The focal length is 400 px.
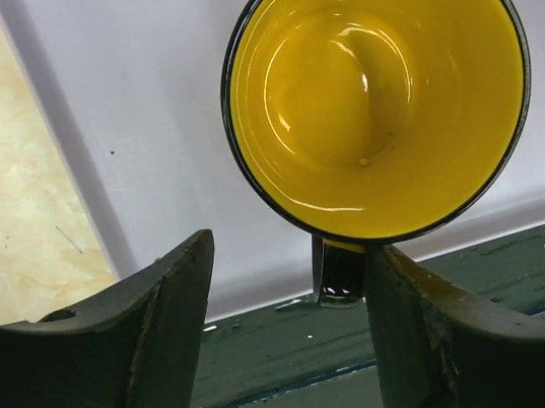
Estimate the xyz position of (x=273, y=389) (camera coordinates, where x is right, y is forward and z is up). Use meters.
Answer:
(0.001, 0.237, -0.109)

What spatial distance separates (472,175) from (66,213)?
0.636ft

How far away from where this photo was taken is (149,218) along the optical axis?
0.209 meters

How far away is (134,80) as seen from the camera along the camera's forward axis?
0.623 feet

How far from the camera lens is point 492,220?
0.681 feet

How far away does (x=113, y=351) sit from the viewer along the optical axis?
6.9 cm

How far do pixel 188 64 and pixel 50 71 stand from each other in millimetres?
66

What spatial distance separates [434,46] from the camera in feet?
0.400

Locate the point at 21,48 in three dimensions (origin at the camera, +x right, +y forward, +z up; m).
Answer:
(-0.119, 0.186, 0.074)

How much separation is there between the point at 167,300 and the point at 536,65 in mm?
203

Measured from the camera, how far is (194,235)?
0.139m

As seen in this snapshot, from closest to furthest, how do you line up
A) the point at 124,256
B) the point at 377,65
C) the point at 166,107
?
the point at 377,65, the point at 166,107, the point at 124,256

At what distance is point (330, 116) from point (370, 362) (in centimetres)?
15.3

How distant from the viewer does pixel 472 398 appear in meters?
0.062

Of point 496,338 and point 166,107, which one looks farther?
point 166,107

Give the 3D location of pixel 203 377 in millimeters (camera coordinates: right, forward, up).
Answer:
(-40, 235, -101)

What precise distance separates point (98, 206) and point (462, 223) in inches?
7.51

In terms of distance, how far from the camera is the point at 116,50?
18.6 centimetres

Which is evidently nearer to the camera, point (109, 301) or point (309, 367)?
point (109, 301)

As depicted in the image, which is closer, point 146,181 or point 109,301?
point 109,301

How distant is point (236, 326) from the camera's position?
227 millimetres

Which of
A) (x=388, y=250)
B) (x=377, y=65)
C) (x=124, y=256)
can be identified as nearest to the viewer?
(x=388, y=250)

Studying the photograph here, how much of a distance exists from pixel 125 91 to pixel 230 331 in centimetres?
14.0
